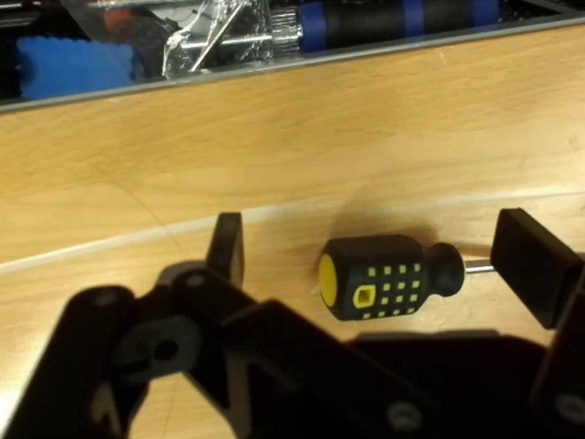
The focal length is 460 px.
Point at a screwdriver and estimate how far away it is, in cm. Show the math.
Pixel: (378, 277)
Edge pixels: (403, 235), (409, 314)
Apparent size = √((409 − 403)² + (314 − 235)²) = 79 px
Physical size ≈ 3.8 cm
Depth = focal length × physical size ÷ apparent size = 460 × 3.8 ÷ 79 = 22.1 cm
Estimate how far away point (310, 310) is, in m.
0.25
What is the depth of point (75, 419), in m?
0.07
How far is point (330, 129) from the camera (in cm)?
21.8
